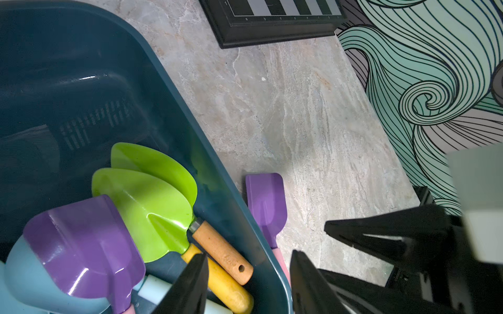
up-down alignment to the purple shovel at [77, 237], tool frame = 3.0 cm down
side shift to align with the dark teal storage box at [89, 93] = 17.3 cm to the left
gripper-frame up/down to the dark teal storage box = 6.2 cm up
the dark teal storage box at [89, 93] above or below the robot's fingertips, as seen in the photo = above
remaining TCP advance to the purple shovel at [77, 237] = 3.8 cm
